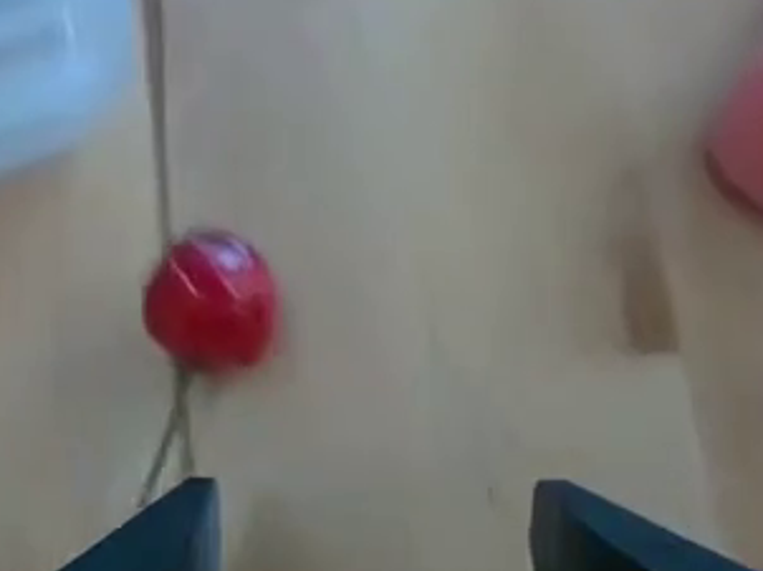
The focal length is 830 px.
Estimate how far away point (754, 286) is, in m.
0.144
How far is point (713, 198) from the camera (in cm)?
14.7
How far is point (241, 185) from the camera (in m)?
0.149
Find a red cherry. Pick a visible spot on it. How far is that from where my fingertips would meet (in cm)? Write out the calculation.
Where the fingertips would meet: at (400, 512), depth ≈ 10.9 cm
Red cherry: at (213, 289), depth ≈ 12.4 cm
Forward = object depth - fingertip depth = 12.4 - 10.9 = 1.5 cm
Right of the fingertips ≈ -2.7 cm
Down from the fingertips ≈ -3.1 cm
Total distance = √(forward² + right² + down²) = √(1.5² + (-2.7)² + (-3.1)²) = 4.4 cm
